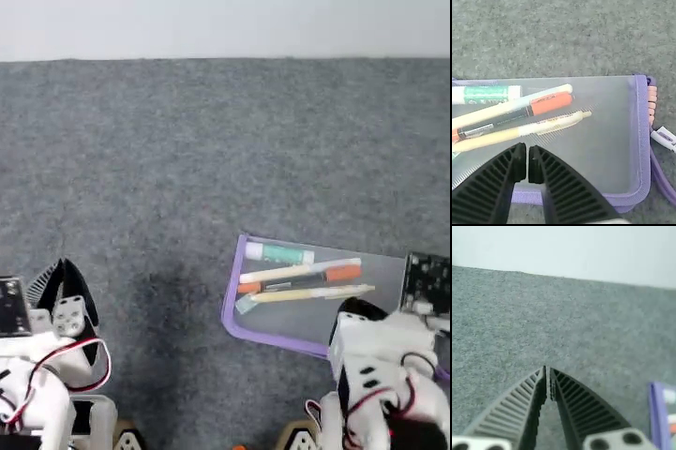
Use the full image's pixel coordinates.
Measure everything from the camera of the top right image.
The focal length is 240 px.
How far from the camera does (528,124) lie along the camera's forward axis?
242 mm

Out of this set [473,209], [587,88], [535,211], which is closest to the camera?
[473,209]

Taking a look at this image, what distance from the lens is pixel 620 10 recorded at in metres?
0.313

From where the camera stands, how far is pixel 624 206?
0.218 metres

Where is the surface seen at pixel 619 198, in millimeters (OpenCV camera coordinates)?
(46, 73, 206)

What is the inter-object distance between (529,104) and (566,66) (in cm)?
7.1

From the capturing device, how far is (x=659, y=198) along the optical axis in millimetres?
228

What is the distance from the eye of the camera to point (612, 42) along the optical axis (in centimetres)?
29.5

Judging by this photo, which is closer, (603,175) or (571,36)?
(603,175)

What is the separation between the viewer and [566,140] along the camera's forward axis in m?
0.250

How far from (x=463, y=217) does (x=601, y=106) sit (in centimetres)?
20.3

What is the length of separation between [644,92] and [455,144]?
0.186m

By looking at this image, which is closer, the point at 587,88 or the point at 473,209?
the point at 473,209

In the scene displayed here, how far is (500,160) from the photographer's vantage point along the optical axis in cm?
11.7

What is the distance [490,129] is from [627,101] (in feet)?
0.489

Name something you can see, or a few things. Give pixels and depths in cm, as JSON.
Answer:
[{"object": "glue stick", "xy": [483, 94], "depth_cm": 24.8}, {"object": "small tag", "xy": [668, 139], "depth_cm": 24.6}, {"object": "pouch", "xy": [606, 144], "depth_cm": 24.8}]

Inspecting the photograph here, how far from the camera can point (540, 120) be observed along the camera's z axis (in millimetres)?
256

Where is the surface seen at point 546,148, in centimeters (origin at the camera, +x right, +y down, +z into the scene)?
(-1.8, 3.7, 24.6)
